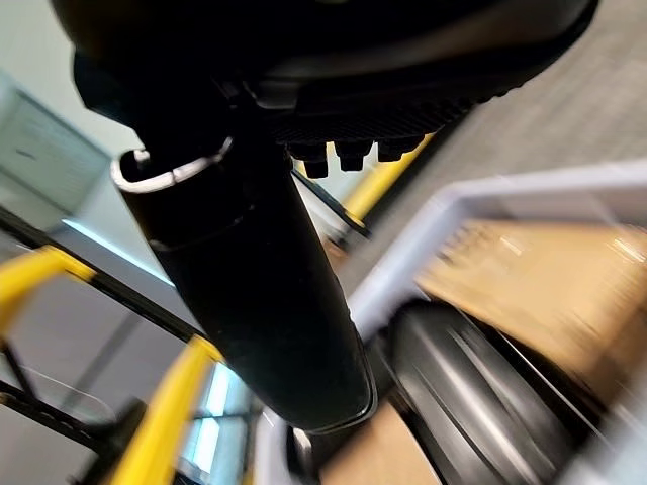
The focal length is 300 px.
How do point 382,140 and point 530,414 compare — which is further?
point 530,414

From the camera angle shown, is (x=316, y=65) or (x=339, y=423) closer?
(x=316, y=65)

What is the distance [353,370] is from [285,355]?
2.3 centimetres

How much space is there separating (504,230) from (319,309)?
414 millimetres

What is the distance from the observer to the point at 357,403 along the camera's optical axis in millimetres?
87

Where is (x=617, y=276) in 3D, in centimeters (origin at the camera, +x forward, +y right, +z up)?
(25.8, 25.3, -2.2)

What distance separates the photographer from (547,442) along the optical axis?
0.810ft

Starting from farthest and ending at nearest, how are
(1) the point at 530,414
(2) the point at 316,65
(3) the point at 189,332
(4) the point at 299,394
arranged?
1. (3) the point at 189,332
2. (1) the point at 530,414
3. (4) the point at 299,394
4. (2) the point at 316,65

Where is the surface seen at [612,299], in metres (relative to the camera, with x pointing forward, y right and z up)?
(0.251, 0.242, -0.040)

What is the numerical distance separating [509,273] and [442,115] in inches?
14.08

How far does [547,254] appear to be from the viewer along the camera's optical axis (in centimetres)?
32.8

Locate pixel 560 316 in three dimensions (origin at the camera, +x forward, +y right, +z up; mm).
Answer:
(276, 217, -60)

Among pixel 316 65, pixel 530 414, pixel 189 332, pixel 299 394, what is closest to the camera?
pixel 316 65

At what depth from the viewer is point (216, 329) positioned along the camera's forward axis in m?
0.063

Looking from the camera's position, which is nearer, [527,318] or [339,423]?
[339,423]

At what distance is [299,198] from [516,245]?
15.43 inches

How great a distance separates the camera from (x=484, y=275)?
0.382 metres

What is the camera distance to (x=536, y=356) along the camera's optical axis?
11.28 inches

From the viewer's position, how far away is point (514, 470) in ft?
0.828

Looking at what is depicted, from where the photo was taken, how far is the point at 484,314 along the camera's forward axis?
0.344m

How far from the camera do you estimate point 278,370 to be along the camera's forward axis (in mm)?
71

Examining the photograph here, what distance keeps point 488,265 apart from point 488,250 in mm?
28
